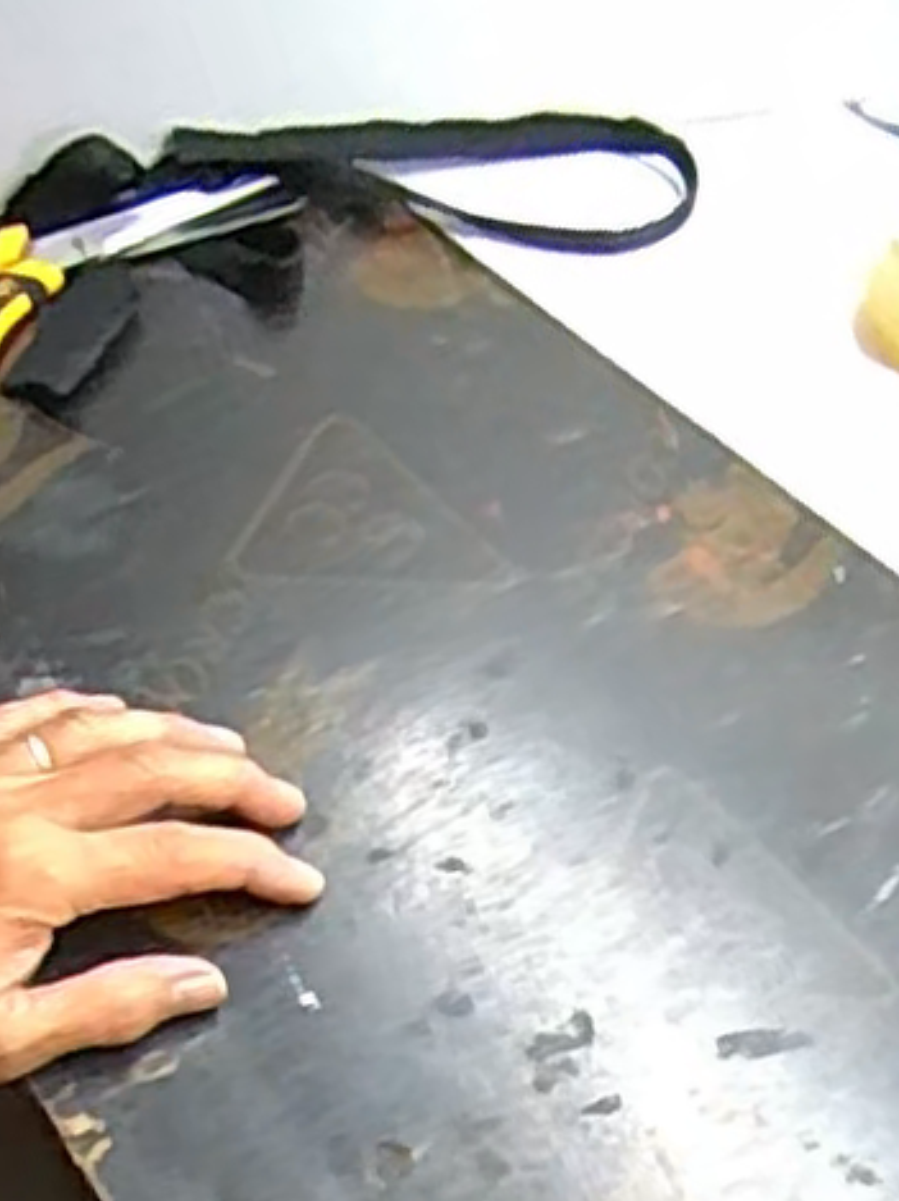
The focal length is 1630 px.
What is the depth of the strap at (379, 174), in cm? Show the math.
Edge pixels: (160, 150), (697, 195)
Physical size ≈ 20.0 cm
Apparent size = sqrt((697 - 160)^2 + (195 - 150)^2) = 539 px
Depth = focal length * physical size / apparent size = 1630 * 20.0 / 539 = 60.5 cm
